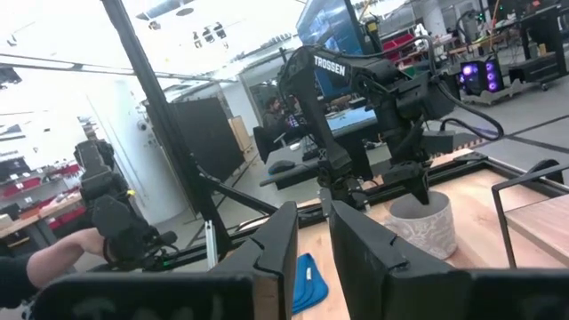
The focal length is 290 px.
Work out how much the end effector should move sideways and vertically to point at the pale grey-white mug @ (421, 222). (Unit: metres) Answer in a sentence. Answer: The offset is 0.209m right and 0.199m down.
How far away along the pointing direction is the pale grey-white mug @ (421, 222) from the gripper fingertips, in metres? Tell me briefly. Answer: 0.304m along the approach axis.
